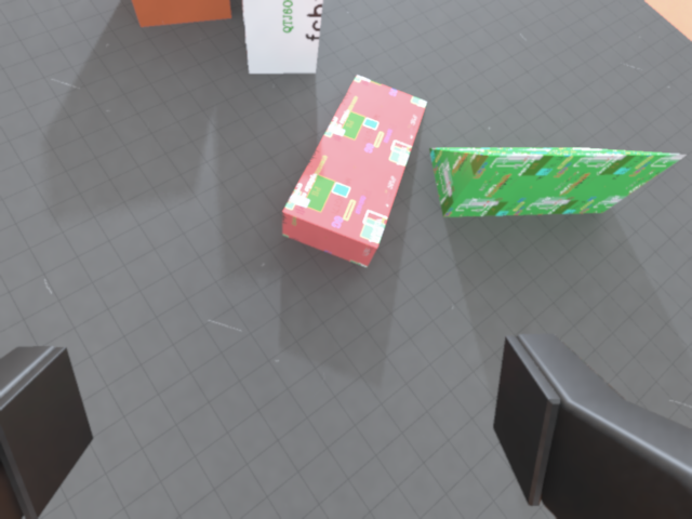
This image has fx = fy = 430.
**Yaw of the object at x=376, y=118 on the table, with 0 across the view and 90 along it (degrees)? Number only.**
70

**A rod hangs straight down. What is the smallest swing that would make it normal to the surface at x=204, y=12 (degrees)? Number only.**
90

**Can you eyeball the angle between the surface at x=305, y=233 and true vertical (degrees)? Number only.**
0

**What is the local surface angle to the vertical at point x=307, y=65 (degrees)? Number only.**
0

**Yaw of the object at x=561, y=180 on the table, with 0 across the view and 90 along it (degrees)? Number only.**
6

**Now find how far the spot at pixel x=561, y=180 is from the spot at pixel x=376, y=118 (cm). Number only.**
13.2

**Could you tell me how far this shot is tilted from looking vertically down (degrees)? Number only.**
23

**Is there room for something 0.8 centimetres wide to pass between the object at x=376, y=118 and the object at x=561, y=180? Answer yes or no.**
Yes.

